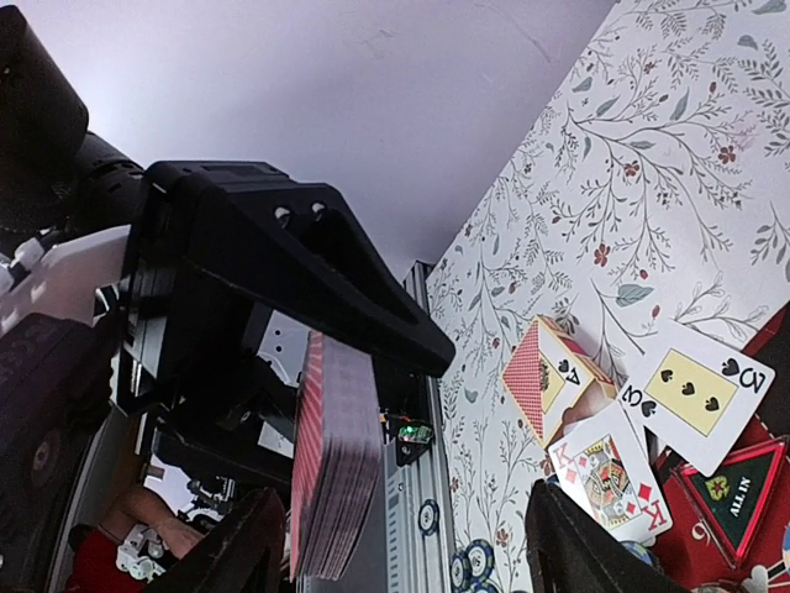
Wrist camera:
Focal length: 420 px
Query: From the wrist camera view, is the card near (695, 392) on the gripper's left side? Format: JSON
Result: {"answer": false}
Query: How far must the end effector move forward until its tips are level with the card near (695, 392), in millimetres? Format: JSON
Result: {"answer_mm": 83}
